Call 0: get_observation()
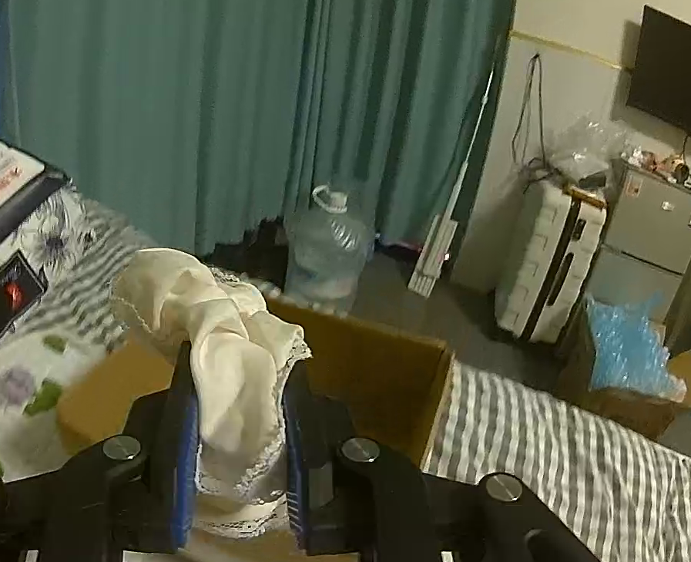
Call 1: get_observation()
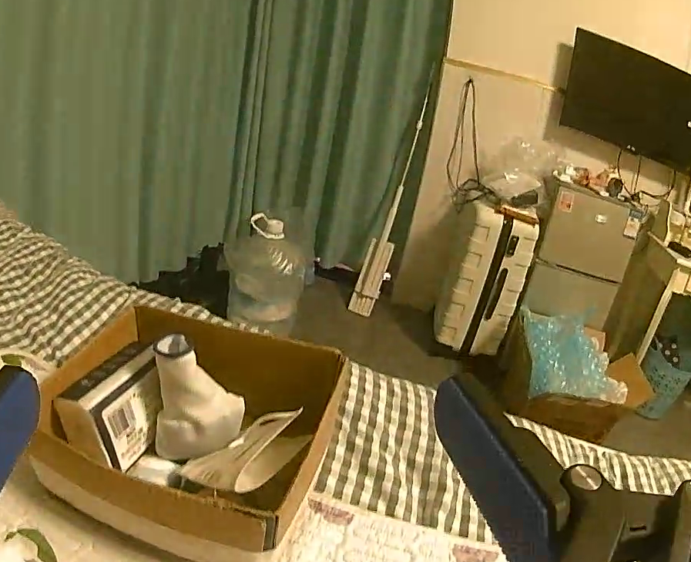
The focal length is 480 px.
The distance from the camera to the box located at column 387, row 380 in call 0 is thirty-eight centimetres.
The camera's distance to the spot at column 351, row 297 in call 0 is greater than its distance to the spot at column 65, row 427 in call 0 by one hundred fifty-two centimetres.
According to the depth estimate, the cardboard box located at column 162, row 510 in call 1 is twenty-eight centimetres from the camera.
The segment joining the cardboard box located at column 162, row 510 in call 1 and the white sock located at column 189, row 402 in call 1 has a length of eleven centimetres.
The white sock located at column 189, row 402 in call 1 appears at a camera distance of thirty-seven centimetres.
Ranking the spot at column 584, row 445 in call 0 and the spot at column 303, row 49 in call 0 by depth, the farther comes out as the spot at column 303, row 49 in call 0.
